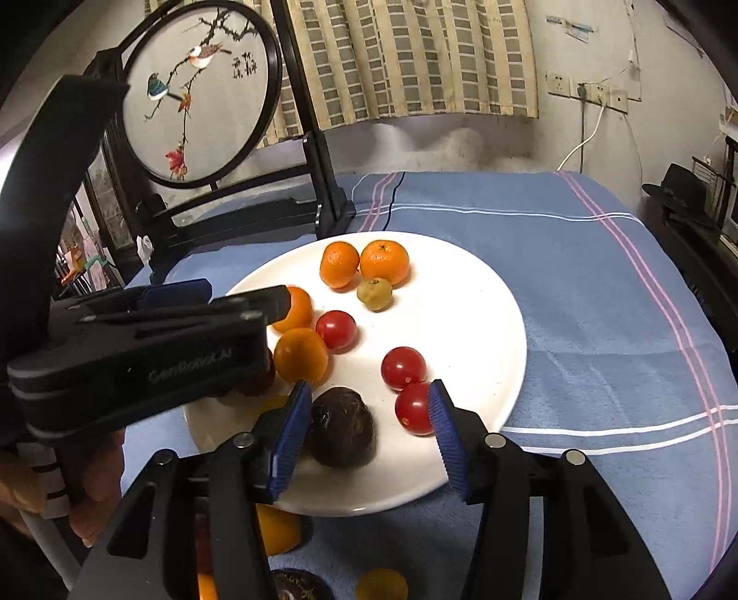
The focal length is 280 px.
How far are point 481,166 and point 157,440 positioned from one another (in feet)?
3.561

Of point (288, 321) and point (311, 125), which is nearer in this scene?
point (288, 321)

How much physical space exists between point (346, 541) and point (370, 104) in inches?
40.45

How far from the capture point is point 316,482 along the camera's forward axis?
13.8cm

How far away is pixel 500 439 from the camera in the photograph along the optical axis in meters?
0.075

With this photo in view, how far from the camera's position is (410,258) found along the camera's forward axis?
0.880 feet

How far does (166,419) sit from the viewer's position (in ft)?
0.634

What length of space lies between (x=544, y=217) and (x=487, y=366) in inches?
10.69

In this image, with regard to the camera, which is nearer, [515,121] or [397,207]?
[397,207]

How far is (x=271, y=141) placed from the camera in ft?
2.503

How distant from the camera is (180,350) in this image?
0.214 feet

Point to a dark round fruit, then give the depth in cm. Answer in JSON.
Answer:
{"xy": [342, 427], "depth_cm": 13.5}

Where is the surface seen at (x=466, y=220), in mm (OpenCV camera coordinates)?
(125, -121, 342)

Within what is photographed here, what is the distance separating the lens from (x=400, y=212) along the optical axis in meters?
0.386

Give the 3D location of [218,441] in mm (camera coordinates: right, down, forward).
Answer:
(-99, 82, 152)

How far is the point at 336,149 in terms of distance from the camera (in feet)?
2.987

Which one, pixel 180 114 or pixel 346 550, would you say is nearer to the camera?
pixel 346 550

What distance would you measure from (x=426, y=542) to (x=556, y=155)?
109.4cm

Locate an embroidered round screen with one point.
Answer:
(199, 93)
